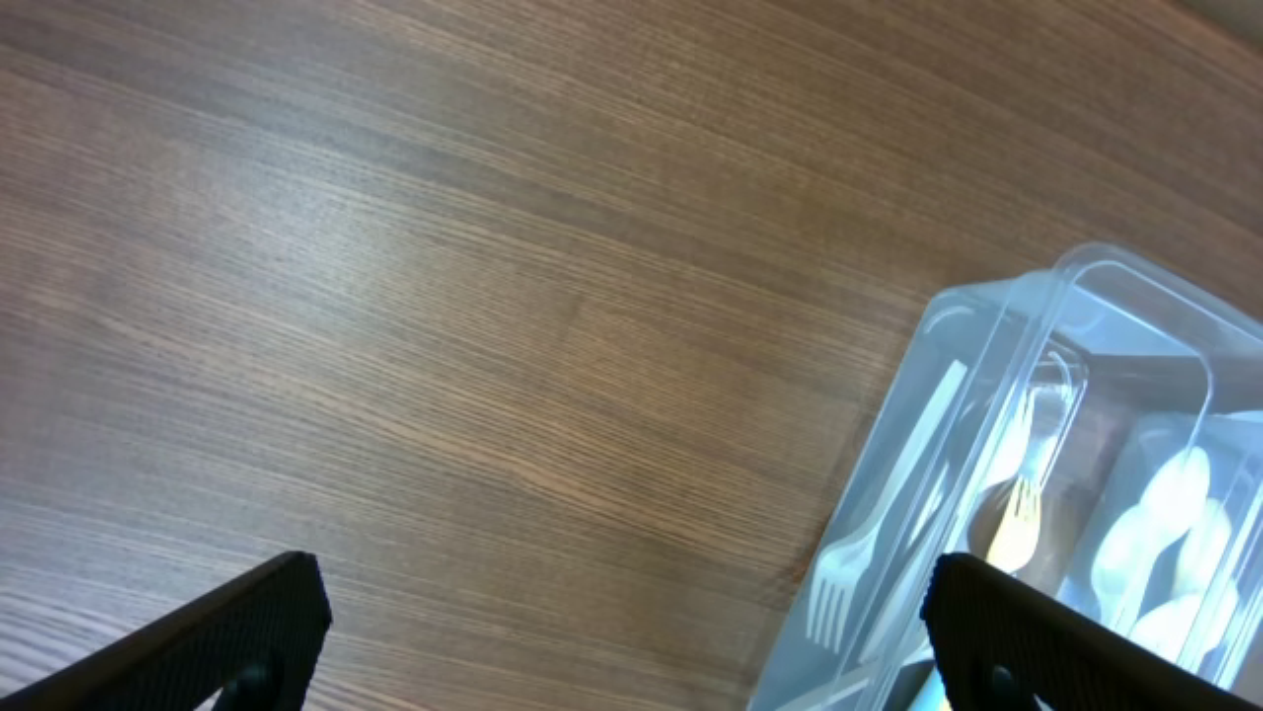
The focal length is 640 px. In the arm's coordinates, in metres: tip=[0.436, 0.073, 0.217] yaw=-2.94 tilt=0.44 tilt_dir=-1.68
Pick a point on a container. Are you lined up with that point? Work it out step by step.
Container: pixel (1076, 386)
Spot straight below the gripper: (565, 407)
Error right in the image ≈ 0.287 m
Error up in the image ≈ 0.010 m
Image right, in the arm's axes = (cos(yaw), sin(yaw)) = (cos(-2.94), sin(-2.94)) = (-0.980, -0.200)
Image up, in the arm's axes = (-sin(yaw), cos(yaw)) = (0.200, -0.980)
Move = error right × image right + error up × image up = 0.287 × (-0.980, -0.200) + 0.010 × (0.200, -0.980) = (-0.279, -0.067) m
Target = tip + move = (0.436, 0.073) + (-0.279, -0.067) = (0.157, 0.006) m
Length of the move = √((-0.279)² + (-0.067)²) = 0.287 m
Lined up (within 0.02 m)? 0.287 ≥ 0.02, so no
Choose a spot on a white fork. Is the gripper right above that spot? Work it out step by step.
White fork: pixel (843, 559)
Spot straight below the gripper: (565, 407)
Error right in the image ≈ 0.151 m
Error up in the image ≈ -0.085 m
Image right, in the arm's axes = (cos(yaw), sin(yaw)) = (cos(-2.94), sin(-2.94)) = (-0.980, -0.200)
Image up, in the arm's axes = (-sin(yaw), cos(yaw)) = (0.200, -0.980)
Move = error right × image right + error up × image up = 0.151 × (-0.980, -0.200) + (-0.085) × (0.200, -0.980) = (-0.165, 0.053) m
Target = tip + move = (0.436, 0.073) + (-0.165, 0.053) = (0.271, 0.126) m
Length of the move = √((-0.165)² + 0.053²) = 0.173 m
Lined up (within 0.02 m)? 0.173 ≥ 0.02, so no
